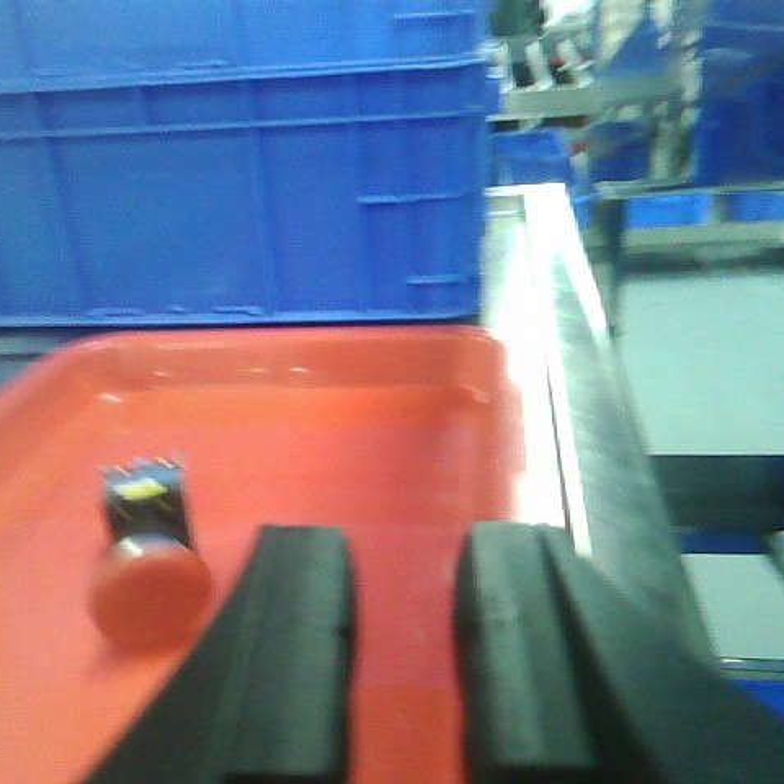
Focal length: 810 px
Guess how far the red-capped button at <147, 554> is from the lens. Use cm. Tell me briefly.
Looking through the camera, the red-capped button at <147, 554> is about 25.9 centimetres away.
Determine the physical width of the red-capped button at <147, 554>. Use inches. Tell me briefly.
A grasp on the red-capped button at <147, 554> requires a jaw opening of about 1.2 inches.
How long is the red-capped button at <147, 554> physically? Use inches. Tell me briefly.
Physically, the red-capped button at <147, 554> is about 2.7 inches in length.
